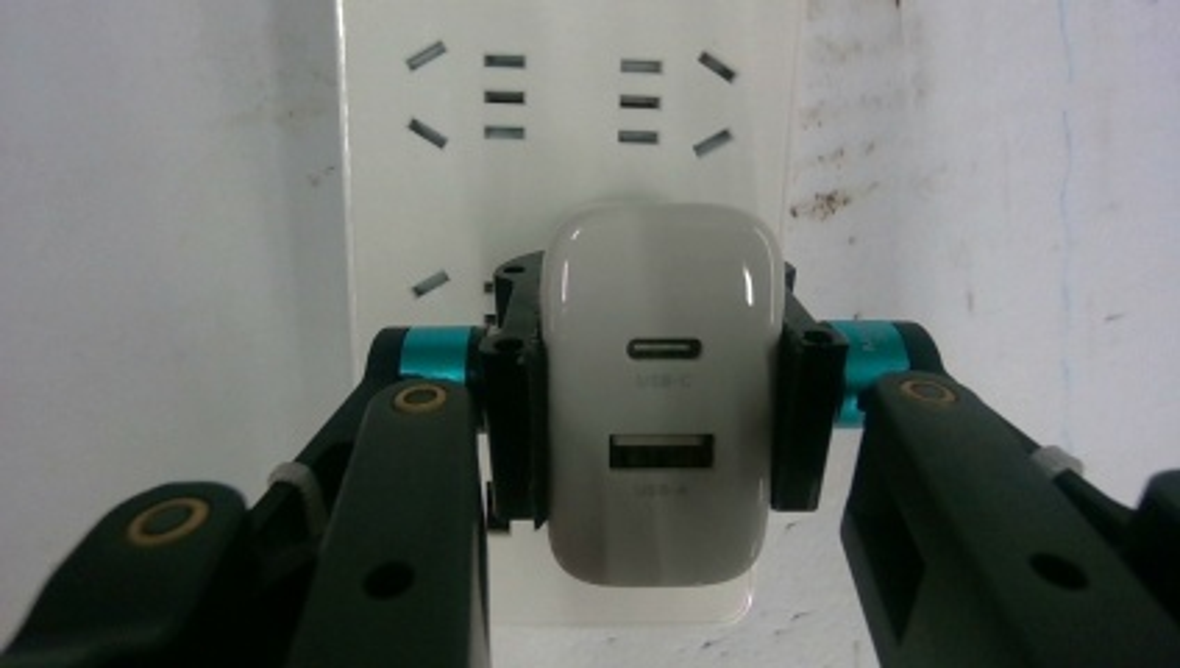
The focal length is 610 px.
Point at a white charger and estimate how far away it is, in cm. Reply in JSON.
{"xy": [660, 274], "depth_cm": 8.9}
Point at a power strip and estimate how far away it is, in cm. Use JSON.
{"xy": [535, 107], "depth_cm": 11.3}
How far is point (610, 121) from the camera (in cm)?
11.4
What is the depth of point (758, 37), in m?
0.11
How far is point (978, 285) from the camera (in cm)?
15.2
